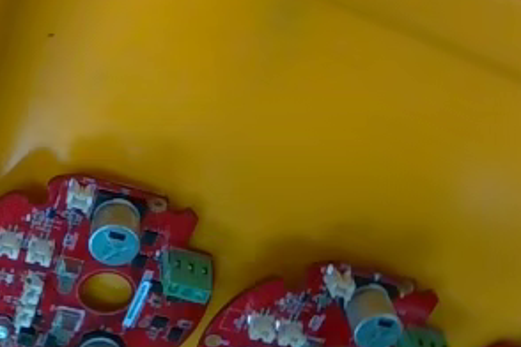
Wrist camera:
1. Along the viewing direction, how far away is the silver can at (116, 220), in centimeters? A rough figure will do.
The depth is 22 centimeters.
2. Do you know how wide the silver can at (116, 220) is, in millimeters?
That'd be about 15 millimeters.
